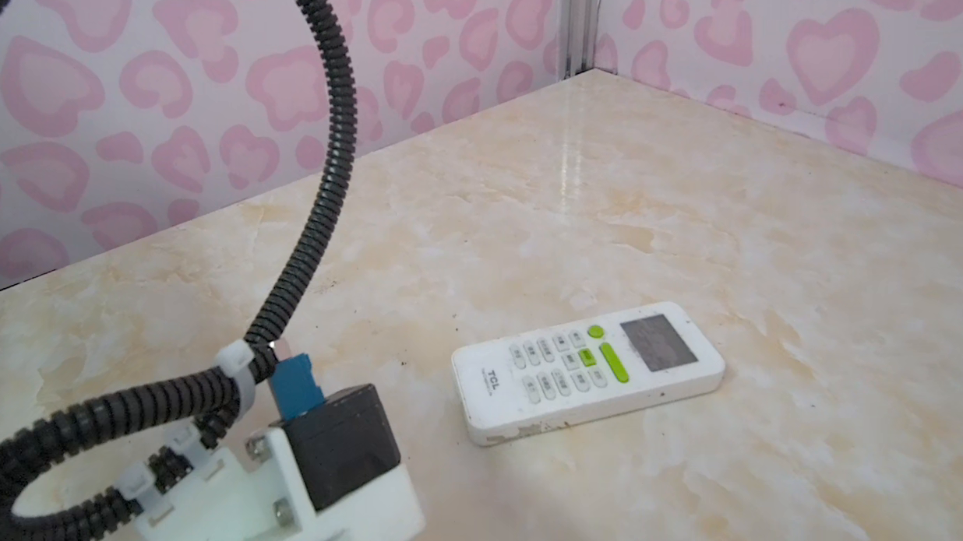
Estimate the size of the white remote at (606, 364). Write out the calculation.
True size ~ 13.9 cm
Opposite edges: (461, 400), (707, 340)
Size in pixels = sqrt((707 - 461)**2 + (400 - 340)**2) = 253 px
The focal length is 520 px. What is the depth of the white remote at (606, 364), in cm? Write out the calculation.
Distance from the camera = focal length * true size / size in pixels = 520 * 13.9 / 253 = 28.6 cm
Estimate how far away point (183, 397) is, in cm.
13.4
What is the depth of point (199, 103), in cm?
51.5
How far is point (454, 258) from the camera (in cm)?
39.1
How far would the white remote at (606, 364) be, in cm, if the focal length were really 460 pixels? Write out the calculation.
Distance from the camera = focal length * true size / size in pixels = 460 * 13.9 / 253 = 25.3 cm
